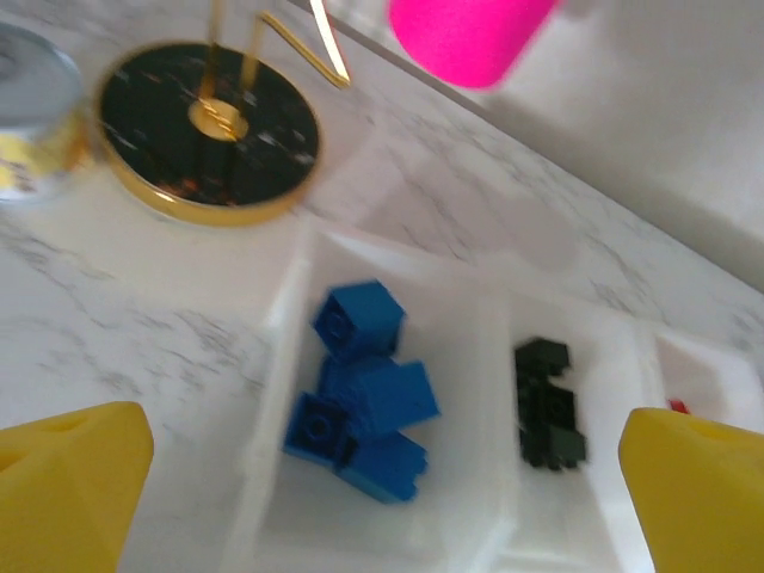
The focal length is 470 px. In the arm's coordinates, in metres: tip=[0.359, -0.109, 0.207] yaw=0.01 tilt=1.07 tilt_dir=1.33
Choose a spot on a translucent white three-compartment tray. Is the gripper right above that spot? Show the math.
Translucent white three-compartment tray: at (486, 512)
Going straight down, the gripper lands at: (261, 481)
Error right in the image ≈ 0.108 m
Error up in the image ≈ -0.008 m
Image right, in the arm's axes = (cos(yaw), sin(yaw)) = (cos(0.01), sin(0.01)) = (1.000, 0.010)
Image up, in the arm's axes = (-sin(yaw), cos(yaw)) = (-0.010, 1.000)
Move = error right × image right + error up × image up = 0.108 × (1.000, 0.010) + (-0.008) × (-0.010, 1.000) = (0.108, -0.007) m
Goal = tip + move = (0.359, -0.109) + (0.108, -0.007) = (0.467, -0.116) m
Distance to move = √(0.108² + (-0.007)²) = 0.108 m
Lined up (within 0.02 m)? 0.108 ≥ 0.02, so no
